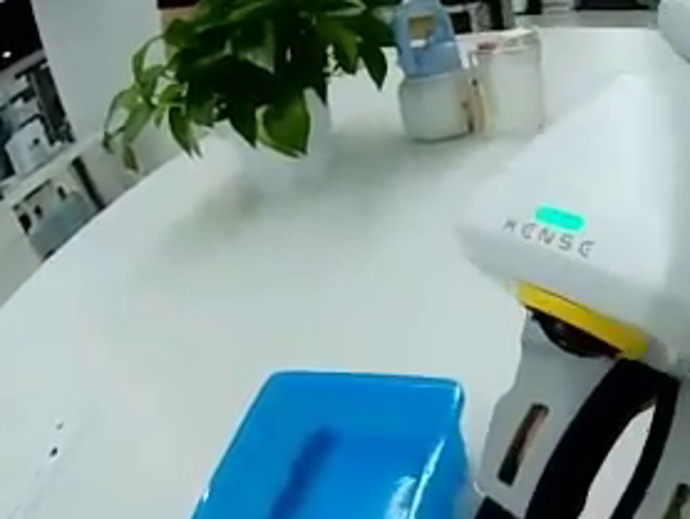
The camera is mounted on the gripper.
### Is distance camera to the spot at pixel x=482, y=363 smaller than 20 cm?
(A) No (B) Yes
A

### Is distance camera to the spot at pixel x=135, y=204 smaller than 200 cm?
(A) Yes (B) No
A

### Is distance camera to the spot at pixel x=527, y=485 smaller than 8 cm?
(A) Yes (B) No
B

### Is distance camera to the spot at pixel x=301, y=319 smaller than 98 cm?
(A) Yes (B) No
A

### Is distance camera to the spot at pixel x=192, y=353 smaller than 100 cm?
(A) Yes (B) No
A

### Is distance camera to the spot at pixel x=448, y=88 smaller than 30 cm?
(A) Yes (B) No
B

